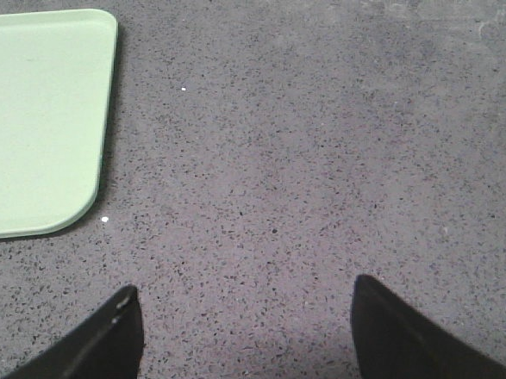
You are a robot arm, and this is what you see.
Say whether the arm needs to shift left or right to align with the tray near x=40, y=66. Answer: left
Robot, how far forward along the tool axis is the tray from your fingertips in inches? A rough figure will do. Just the number. Answer: 12
up/down in my cam frame to face the tray Answer: up
